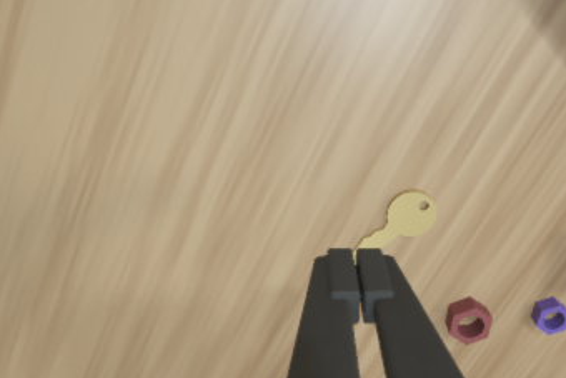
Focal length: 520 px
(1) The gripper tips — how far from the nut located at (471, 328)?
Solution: 0.12 meters.
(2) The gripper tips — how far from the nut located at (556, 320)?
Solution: 0.14 meters.
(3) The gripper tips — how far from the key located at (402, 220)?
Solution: 0.08 meters.
